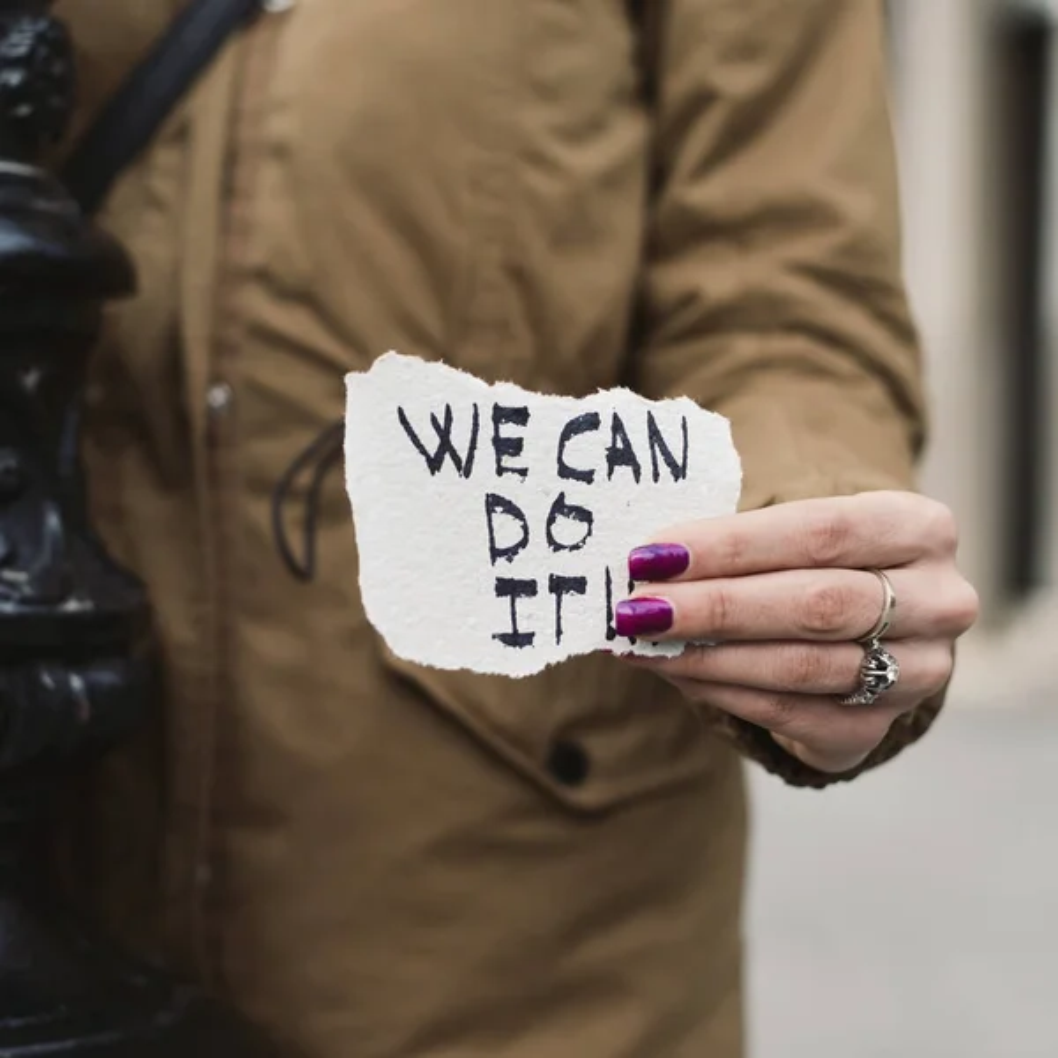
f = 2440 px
<question>How far do you reckon the spot at pixel (395, 713) is from the torn paper note at (515, 508)? Answer in inches.</question>
<answer>5.9 in</answer>
<question>How far is the silver ring at (884, 614) from the spot at pixel (293, 665)? Answer in inches.</question>
<answer>7.6 in</answer>
<question>What distance separates the silver ring at (884, 614) from the camera? Answer in inches.</question>
<answer>24.5 in</answer>
<question>How far back from the lens is the torn paper note at (515, 508)? Answer in inches.</question>
<answer>23.5 in</answer>
<question>From where this photo was taken, how far away is the spot at pixel (293, 665)? Answer in inches.</question>
<answer>28.6 in</answer>
<question>Looking at this photo, what's the depth of the spot at pixel (230, 536)? Answer in inches.</question>
<answer>28.5 in</answer>
<question>Guess how far the spot at pixel (395, 713) is from the lens. Answer in inches.</question>
<answer>28.6 in</answer>
